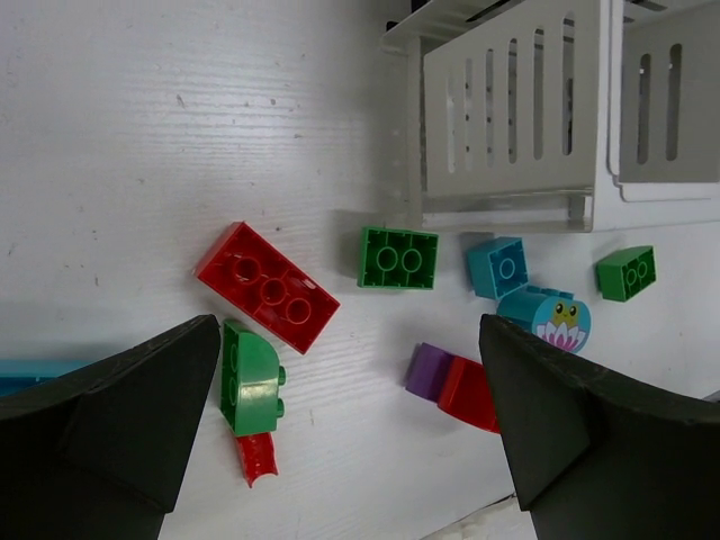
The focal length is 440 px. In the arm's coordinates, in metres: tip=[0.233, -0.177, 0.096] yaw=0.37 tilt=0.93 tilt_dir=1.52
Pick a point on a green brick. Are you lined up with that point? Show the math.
Green brick: pixel (398, 259)
Going straight down, the gripper lands at: (281, 302)
Offset right in the picture ~ 0.068 m
Offset up in the picture ~ 0.020 m
Picture right, in the arm's axes = (cos(yaw), sin(yaw)) = (cos(0.37), sin(0.37)) = (0.932, 0.362)
Picture up, in the arm's axes = (-sin(yaw), cos(yaw)) = (-0.362, 0.932)
Move = offset right * picture right + offset up * picture up = 0.068 * (0.932, 0.362) + 0.020 * (-0.362, 0.932) = (0.056, 0.043) m
Goal = tip + move = (0.233, -0.177) + (0.056, 0.043) = (0.289, -0.134) m
Distance to move = sqrt(0.056**2 + 0.043**2) = 0.071 m
Lined up (within 0.02 m)? 0.071 >= 0.02, so no
